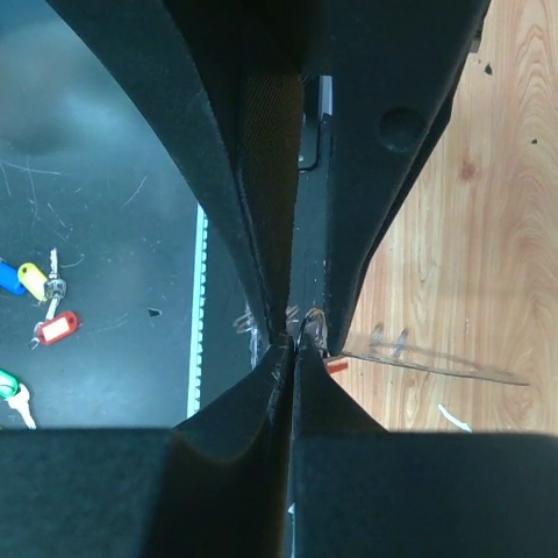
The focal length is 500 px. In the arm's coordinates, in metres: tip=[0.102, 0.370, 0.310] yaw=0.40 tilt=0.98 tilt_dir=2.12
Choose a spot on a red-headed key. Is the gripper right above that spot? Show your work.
Red-headed key: at (58, 328)
Spot straight below the gripper: (386, 331)
Error right in the picture ≈ -0.334 m
Error up in the picture ≈ 0.002 m
Picture right, in the arm's axes = (cos(yaw), sin(yaw)) = (cos(0.40), sin(0.40)) = (0.921, 0.389)
Picture up, in the arm's axes = (-sin(yaw), cos(yaw)) = (-0.389, 0.921)
Move = error right × picture right + error up × picture up = -0.334 × (0.921, 0.389) + 0.002 × (-0.389, 0.921) = (-0.308, -0.128) m
Target = tip + move = (0.102, 0.370) + (-0.308, -0.128) = (-0.206, 0.242) m
Distance to move = √((-0.308)² + (-0.128)²) = 0.334 m
Lined up (within 0.02 m)? 0.334 ≥ 0.02, so no
